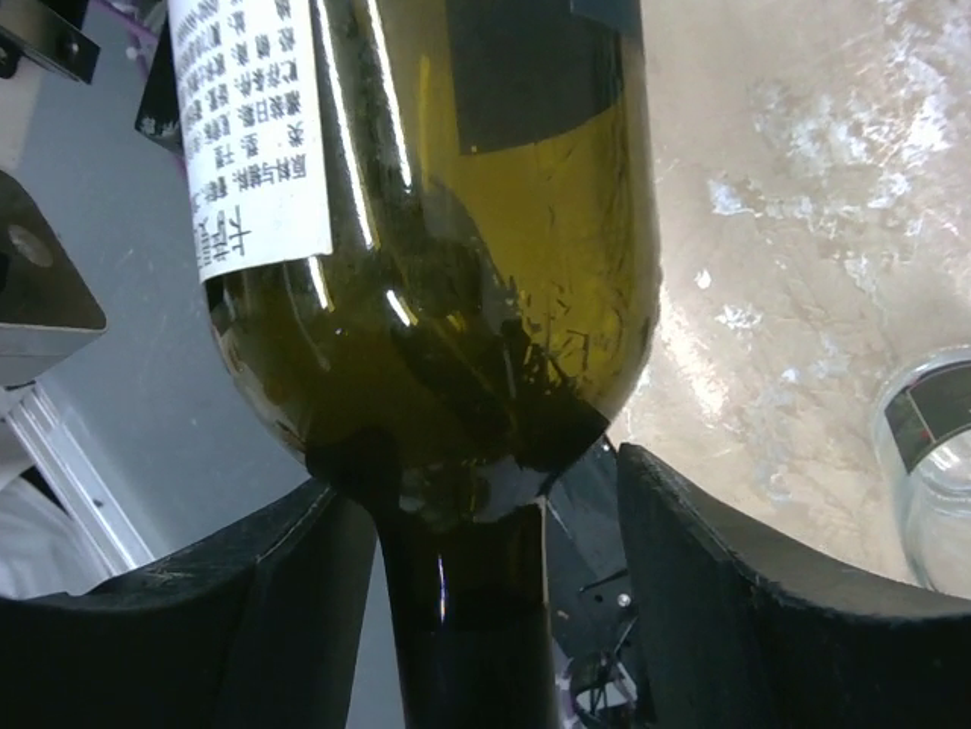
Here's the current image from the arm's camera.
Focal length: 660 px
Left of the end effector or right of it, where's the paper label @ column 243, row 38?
Left
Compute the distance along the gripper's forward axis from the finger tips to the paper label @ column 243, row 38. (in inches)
Roughly 0.6 in
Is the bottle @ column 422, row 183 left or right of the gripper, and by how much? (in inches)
0.4 in to the left
